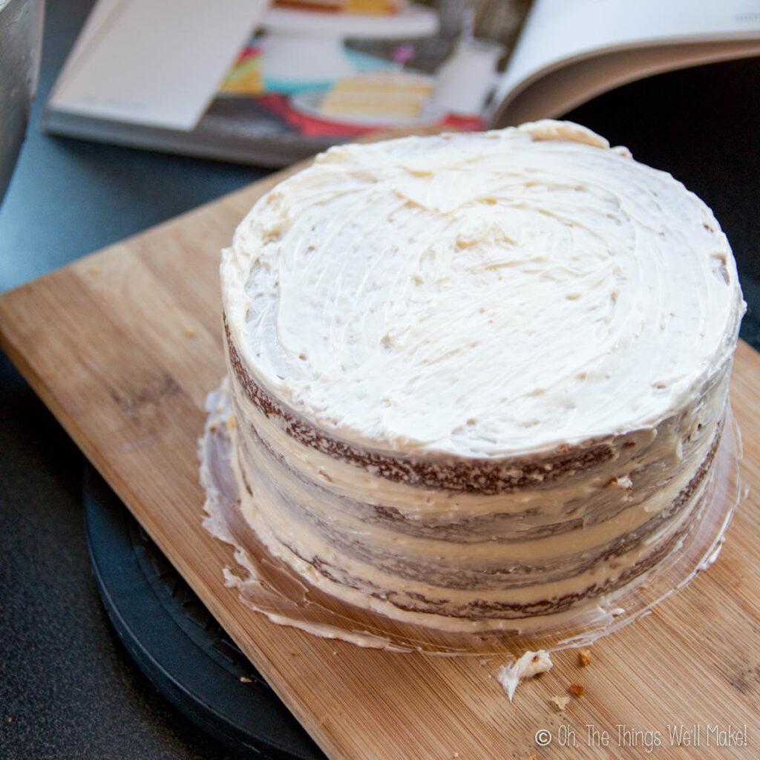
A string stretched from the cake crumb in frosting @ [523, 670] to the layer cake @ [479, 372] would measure 11.5 cm.
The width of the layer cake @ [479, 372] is 20.0 cm.
